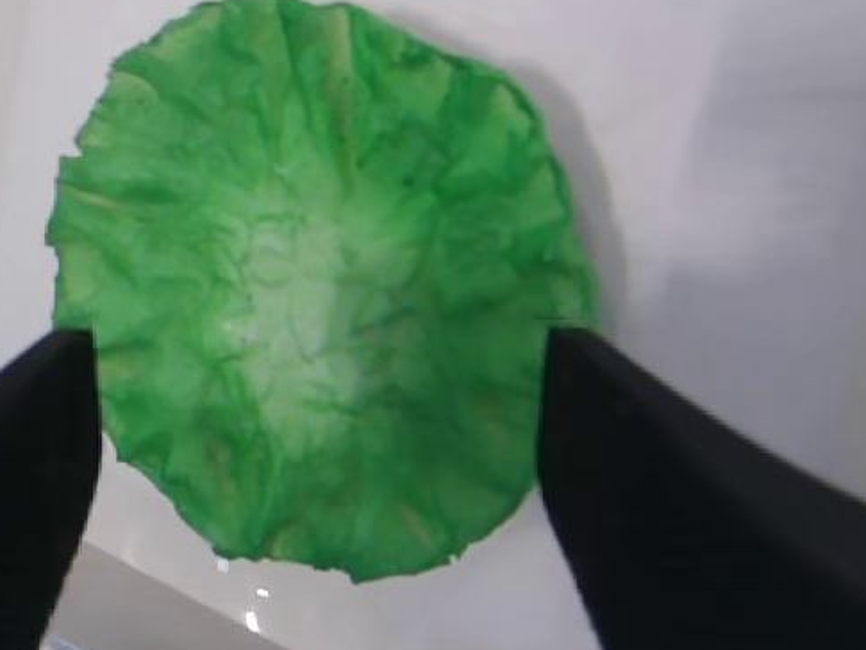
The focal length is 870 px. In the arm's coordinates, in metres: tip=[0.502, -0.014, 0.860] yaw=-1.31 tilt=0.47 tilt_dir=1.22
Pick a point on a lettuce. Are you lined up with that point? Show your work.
Lettuce: pixel (316, 350)
Going straight down, the gripper lands at: (422, 304)
Error right in the image ≈ -0.023 m
Error up in the image ≈ -0.012 m
Image right, in the arm's axes = (cos(yaw), sin(yaw)) = (cos(-1.31), sin(-1.31)) = (0.258, -0.966)
Image up, in the arm's axes = (-sin(yaw), cos(yaw)) = (0.966, 0.258)
Move = error right · image right + error up · image up = -0.023 · (0.258, -0.966) + (-0.012) · (0.966, 0.258) = (-0.018, 0.019) m
New position = tip + move = (0.502, -0.014) + (-0.018, 0.019) = (0.484, 0.005) m
Distance to move = √((-0.018)² + 0.019²) = 0.026 m
Lined up (within 0.02 m)? 0.026 ≥ 0.02, so no
